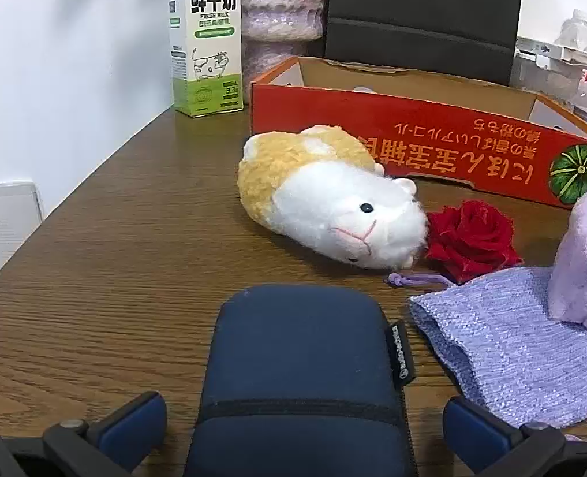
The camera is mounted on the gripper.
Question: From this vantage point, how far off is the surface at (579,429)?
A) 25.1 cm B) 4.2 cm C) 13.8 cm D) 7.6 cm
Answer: C

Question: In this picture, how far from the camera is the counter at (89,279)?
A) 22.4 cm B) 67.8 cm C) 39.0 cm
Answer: A

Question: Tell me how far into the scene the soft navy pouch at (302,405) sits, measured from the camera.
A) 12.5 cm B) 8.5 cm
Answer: A

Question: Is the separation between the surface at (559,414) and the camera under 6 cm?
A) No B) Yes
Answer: A

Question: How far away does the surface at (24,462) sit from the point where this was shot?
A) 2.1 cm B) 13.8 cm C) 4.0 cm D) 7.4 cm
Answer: D

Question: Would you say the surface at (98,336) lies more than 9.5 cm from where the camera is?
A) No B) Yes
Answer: B

